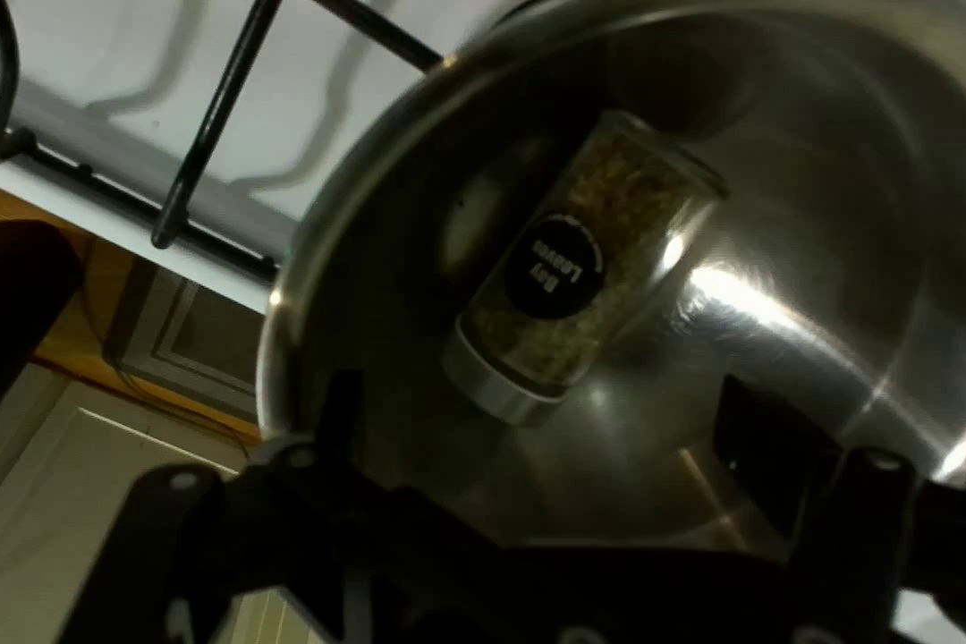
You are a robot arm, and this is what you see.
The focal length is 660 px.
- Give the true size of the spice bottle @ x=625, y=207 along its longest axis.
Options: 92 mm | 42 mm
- 92 mm
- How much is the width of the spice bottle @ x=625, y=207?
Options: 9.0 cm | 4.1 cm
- 4.1 cm
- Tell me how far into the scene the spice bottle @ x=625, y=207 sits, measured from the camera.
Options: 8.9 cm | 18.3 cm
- 18.3 cm
